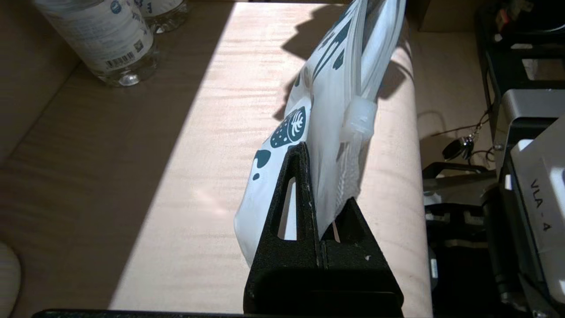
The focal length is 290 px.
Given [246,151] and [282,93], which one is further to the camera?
[282,93]

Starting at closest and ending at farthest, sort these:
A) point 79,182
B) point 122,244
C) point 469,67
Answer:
point 122,244 → point 79,182 → point 469,67

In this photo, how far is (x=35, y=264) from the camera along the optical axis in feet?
0.666

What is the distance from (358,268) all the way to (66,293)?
0.213 m

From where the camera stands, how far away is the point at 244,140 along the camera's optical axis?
0.246 meters

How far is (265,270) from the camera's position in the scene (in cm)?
7.1

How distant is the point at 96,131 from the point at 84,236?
102mm

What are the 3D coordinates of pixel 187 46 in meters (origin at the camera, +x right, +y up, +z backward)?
(-0.107, 0.128, -0.317)

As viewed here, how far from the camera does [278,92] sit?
0.272 metres

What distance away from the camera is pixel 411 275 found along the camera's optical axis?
0.187 m

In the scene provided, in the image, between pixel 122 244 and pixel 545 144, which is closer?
pixel 122 244

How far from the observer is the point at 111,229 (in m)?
0.213

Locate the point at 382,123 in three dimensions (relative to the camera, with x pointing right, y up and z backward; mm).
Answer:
(85, 32, -246)

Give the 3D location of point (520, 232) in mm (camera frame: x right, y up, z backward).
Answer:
(303, -92, -364)

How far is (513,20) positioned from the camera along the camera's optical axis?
1.519 feet

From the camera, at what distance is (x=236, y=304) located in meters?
0.182

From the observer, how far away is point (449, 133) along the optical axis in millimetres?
1150

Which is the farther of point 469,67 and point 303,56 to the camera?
point 469,67

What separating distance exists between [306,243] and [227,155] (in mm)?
172

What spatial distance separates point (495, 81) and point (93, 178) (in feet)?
1.808

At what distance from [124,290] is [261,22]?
11.57 inches

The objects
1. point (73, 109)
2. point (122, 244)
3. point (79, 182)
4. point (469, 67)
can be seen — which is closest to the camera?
point (122, 244)

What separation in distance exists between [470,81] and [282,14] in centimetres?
127.7
